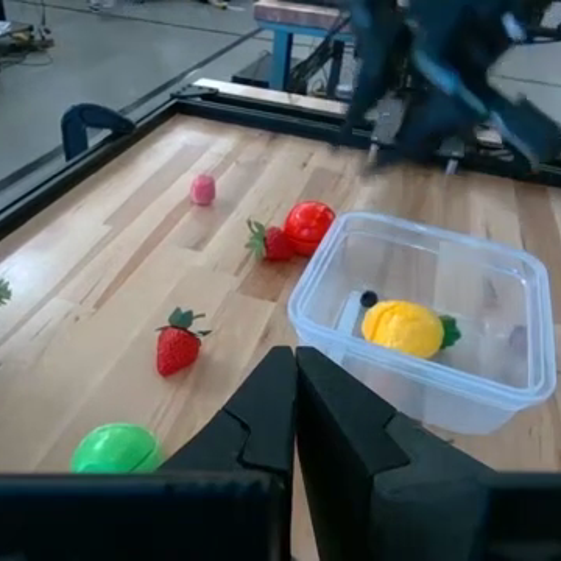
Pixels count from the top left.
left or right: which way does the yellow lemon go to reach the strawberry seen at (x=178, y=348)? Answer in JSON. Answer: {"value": "left"}
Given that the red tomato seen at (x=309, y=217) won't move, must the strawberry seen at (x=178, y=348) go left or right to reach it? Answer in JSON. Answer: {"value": "right"}
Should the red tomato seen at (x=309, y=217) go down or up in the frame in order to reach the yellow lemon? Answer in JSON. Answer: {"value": "down"}
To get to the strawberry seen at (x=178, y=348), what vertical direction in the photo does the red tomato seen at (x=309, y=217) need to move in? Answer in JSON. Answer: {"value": "down"}
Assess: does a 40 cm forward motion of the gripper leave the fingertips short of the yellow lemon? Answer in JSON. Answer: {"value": false}
